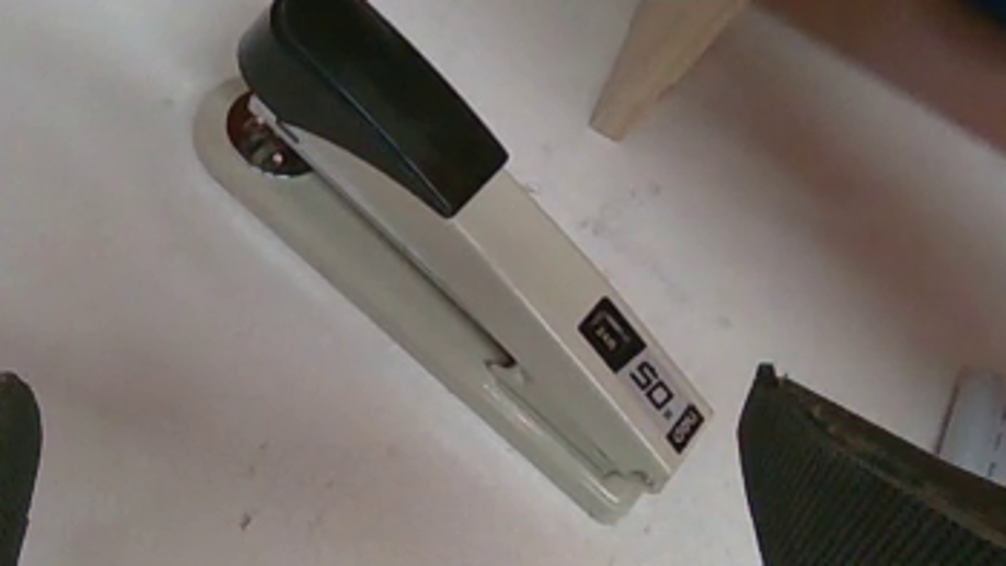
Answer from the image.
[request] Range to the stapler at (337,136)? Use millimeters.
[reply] Roughly 258 mm.
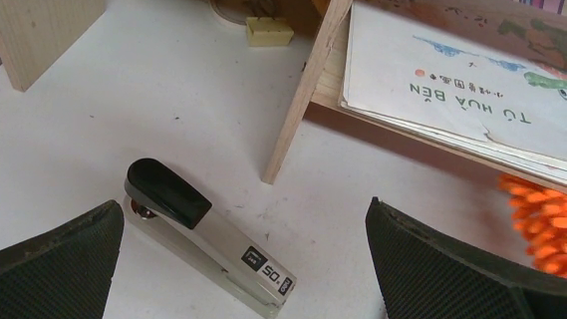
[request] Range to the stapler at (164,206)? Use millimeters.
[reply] Roughly 272 mm.
